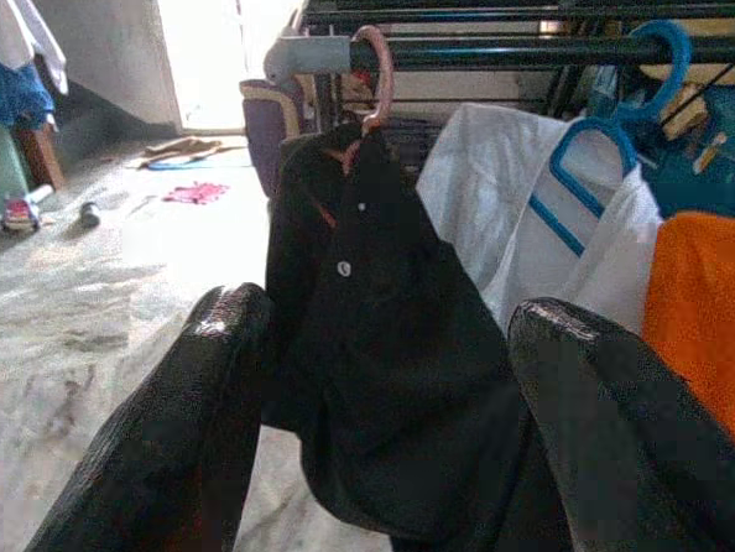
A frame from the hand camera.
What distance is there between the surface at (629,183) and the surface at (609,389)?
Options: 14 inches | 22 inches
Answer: 14 inches
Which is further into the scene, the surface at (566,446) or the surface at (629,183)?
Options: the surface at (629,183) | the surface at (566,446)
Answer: the surface at (629,183)
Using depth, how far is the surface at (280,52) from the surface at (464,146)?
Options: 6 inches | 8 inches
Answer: 8 inches
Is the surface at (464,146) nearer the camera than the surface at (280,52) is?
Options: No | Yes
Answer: No
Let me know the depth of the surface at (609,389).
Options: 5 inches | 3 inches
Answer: 3 inches
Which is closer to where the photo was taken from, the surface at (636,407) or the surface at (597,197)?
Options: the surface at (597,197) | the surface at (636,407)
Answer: the surface at (636,407)
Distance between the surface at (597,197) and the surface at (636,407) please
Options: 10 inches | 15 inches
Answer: 15 inches
